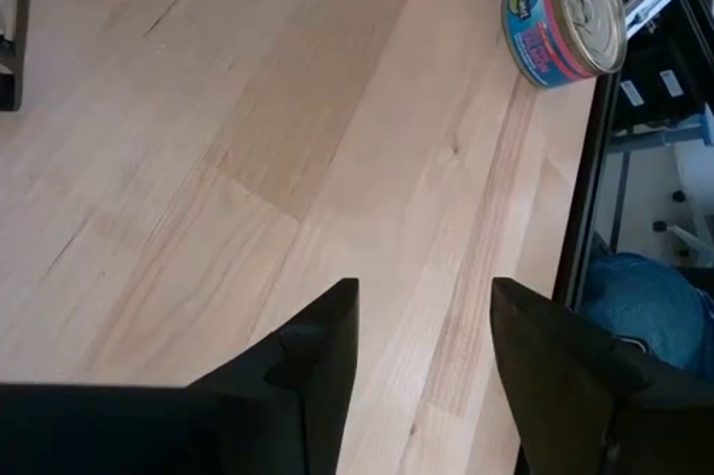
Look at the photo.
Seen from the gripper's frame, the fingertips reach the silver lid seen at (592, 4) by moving 13 cm to the right, 9 cm up and 22 cm forward.
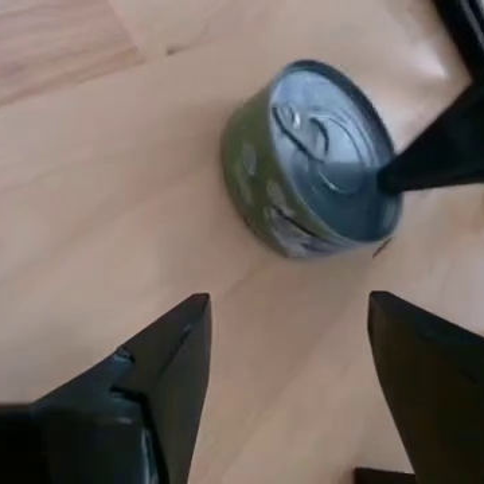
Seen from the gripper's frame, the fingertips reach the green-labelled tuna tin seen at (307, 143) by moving 2 cm to the right, 3 cm up and 9 cm forward.
